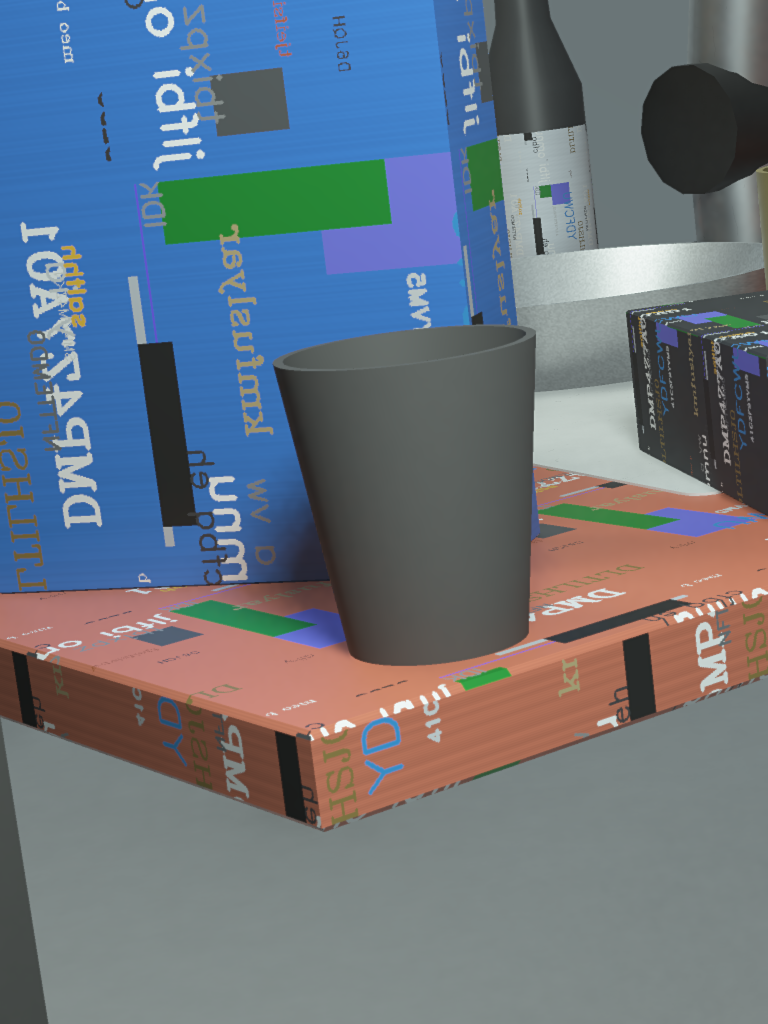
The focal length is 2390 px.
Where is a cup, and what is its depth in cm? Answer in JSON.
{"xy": [420, 485], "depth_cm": 68.2}
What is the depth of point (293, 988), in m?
2.71
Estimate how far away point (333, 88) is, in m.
0.78
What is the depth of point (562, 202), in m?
1.37
